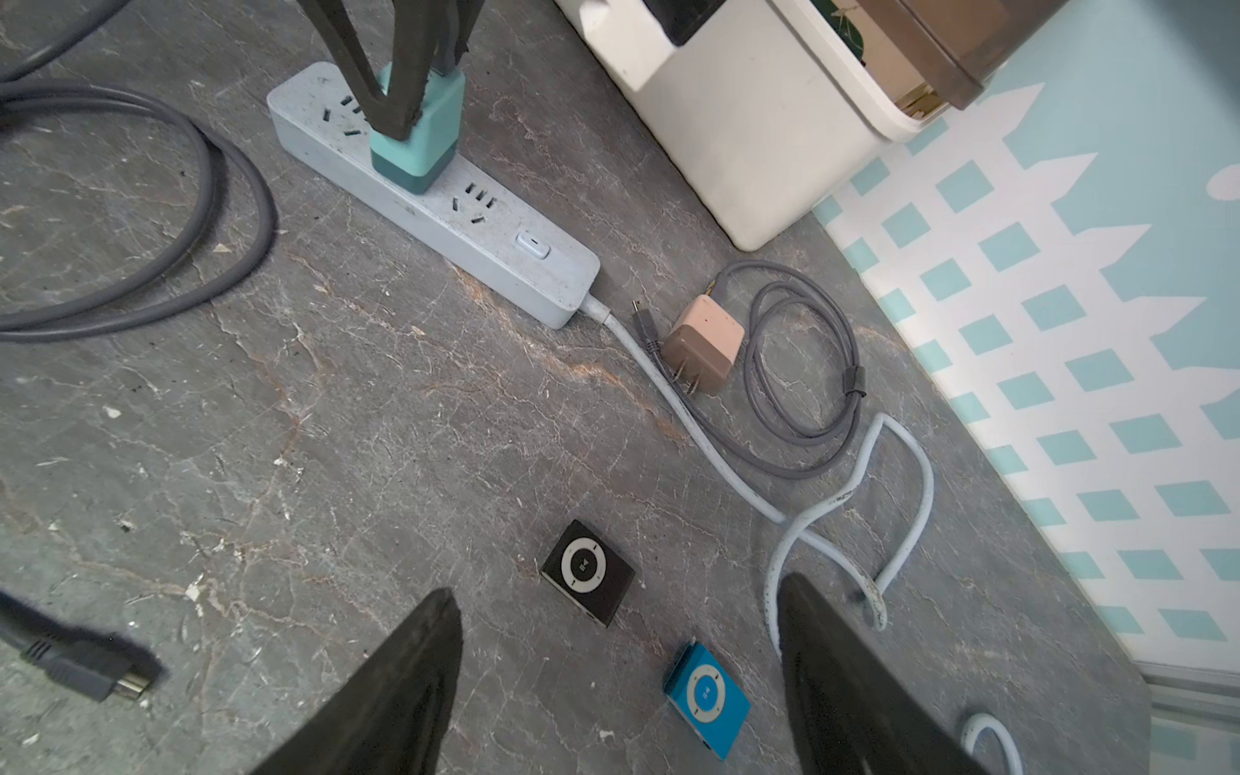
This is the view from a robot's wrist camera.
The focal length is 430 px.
If a box is put right beside the teal charger near (411, 163) on its right-hand side in the picture, is it horizontally closer to the brown plug adapter near (699, 348) than the teal charger near (411, 163) is?
Yes.

If a sideways scanning beam hits the brown plug adapter near (699, 348) after the teal charger near (411, 163), is it travelling toward the left or right?
Right.

